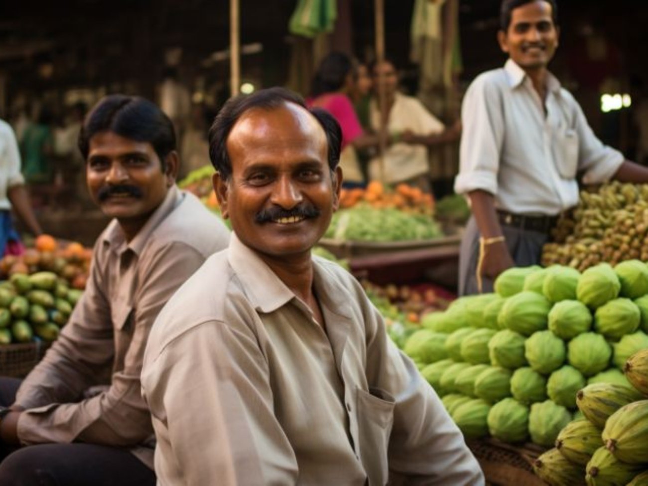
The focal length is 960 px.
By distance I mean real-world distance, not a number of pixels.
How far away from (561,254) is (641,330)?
1.23 meters

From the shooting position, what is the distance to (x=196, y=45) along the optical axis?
46.8ft

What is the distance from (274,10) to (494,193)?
31.5 feet

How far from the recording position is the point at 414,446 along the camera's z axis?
235 cm

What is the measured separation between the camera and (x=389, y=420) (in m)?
2.26

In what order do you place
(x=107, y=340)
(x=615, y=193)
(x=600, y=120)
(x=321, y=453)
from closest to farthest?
(x=321, y=453)
(x=107, y=340)
(x=615, y=193)
(x=600, y=120)

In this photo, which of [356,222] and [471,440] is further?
[356,222]

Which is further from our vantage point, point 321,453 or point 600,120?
point 600,120

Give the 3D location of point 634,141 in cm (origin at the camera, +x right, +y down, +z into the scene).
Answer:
(367, -120, 1127)

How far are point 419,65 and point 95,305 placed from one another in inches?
308

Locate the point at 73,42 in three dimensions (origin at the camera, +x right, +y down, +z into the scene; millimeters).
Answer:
(-3995, -3196, 15234)

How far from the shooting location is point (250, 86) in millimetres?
14562

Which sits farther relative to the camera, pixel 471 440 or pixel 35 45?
pixel 35 45

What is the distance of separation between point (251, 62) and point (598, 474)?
13227mm

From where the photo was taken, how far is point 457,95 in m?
10.6

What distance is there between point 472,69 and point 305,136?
1200 centimetres

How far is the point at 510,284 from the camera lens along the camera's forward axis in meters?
3.29

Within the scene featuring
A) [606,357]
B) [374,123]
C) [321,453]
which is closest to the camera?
[321,453]

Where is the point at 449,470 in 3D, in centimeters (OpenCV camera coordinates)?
(31, 56, 235)

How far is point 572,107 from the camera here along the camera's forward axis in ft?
14.8

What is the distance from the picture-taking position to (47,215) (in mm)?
12836

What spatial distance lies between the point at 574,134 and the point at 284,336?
2789mm

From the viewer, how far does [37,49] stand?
49.4ft
